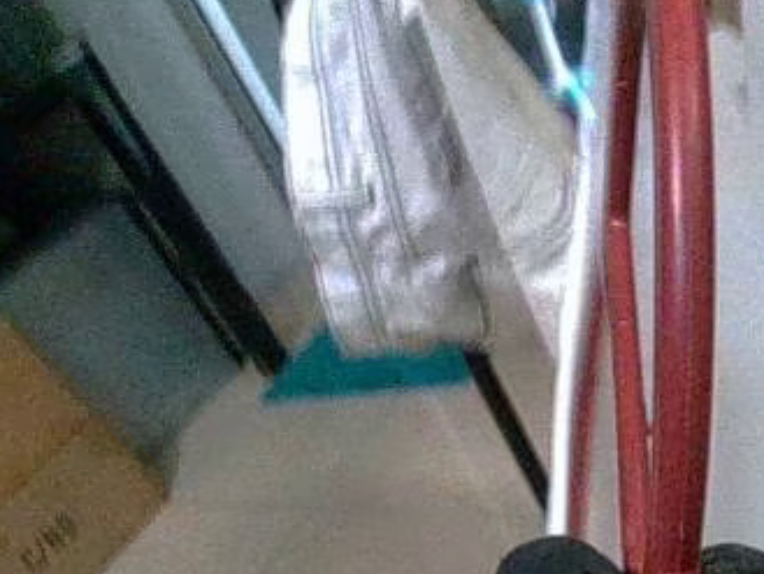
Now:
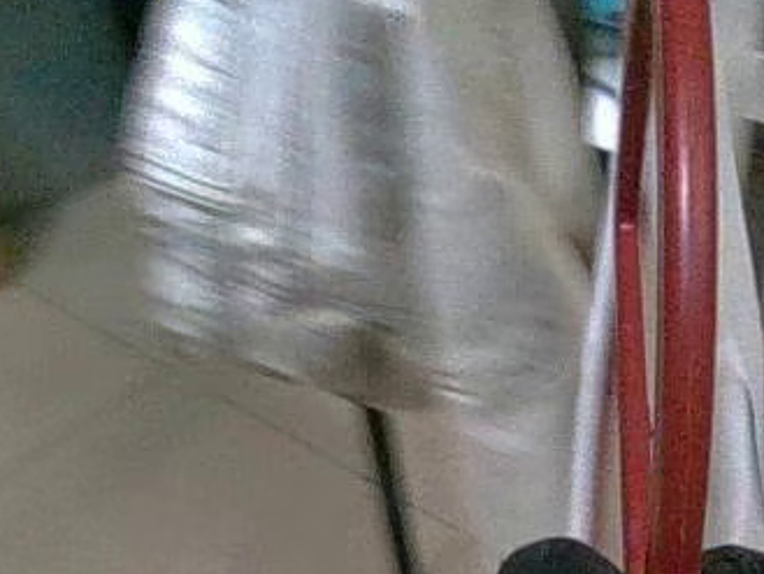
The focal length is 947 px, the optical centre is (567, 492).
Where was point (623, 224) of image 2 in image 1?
on the gripper
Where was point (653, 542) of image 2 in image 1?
on the gripper
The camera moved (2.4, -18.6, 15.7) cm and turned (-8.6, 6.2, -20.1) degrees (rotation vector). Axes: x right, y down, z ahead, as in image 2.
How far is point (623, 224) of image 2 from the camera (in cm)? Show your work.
Same point in image 1: it moves with the camera, so can't triangulate
Depth by eye ≈ 14.4 cm
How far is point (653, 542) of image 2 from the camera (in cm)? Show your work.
Same point in image 1: it moves with the camera, so can't triangulate
Depth by eye ≈ 7.6 cm
